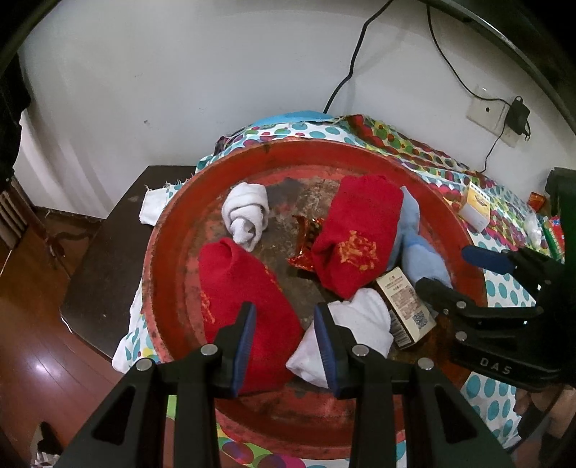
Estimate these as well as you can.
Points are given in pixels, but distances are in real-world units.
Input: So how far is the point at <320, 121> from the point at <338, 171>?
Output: About 106 mm apart.
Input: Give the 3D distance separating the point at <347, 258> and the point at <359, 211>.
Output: Roughly 38 mm in a straight line.
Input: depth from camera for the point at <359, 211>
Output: Somewhere near 155 mm.
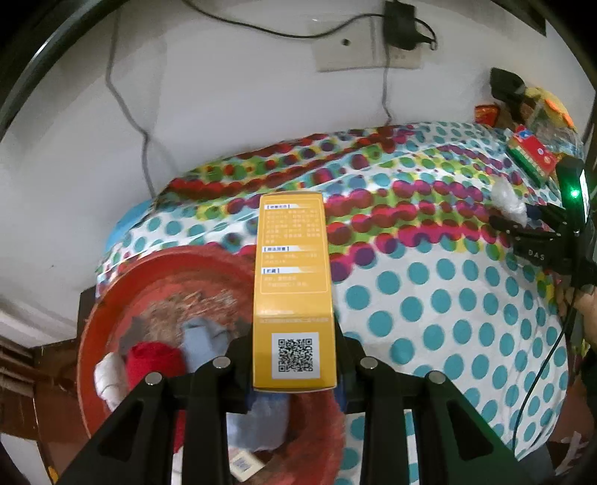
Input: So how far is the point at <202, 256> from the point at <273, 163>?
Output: About 178 mm apart.
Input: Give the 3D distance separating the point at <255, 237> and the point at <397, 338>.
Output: Roughly 181 mm in a straight line.
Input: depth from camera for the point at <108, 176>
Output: Somewhere near 263 mm.
